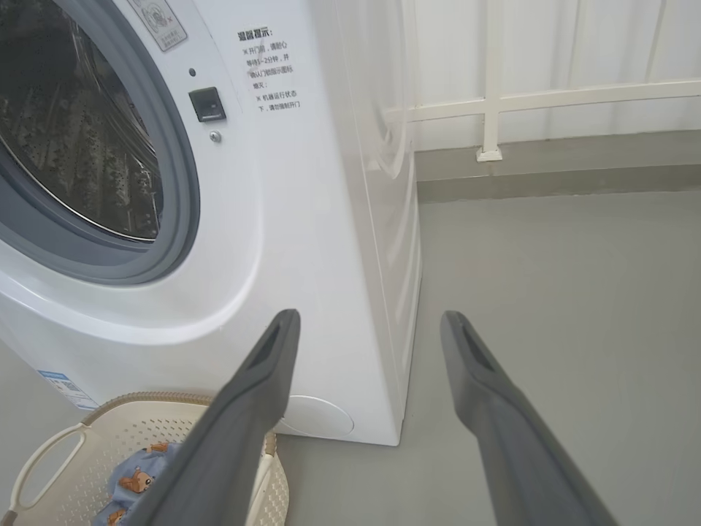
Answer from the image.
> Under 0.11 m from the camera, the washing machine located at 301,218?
No
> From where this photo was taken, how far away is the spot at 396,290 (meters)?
0.44 m
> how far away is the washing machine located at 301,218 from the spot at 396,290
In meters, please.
0.20 m
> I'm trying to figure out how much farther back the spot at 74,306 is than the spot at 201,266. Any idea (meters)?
0.11 m
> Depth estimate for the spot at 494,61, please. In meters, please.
0.91 m
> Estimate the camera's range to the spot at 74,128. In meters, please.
0.61 m
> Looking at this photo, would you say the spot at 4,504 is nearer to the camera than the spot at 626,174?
Yes
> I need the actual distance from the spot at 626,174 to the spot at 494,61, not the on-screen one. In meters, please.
0.42 m
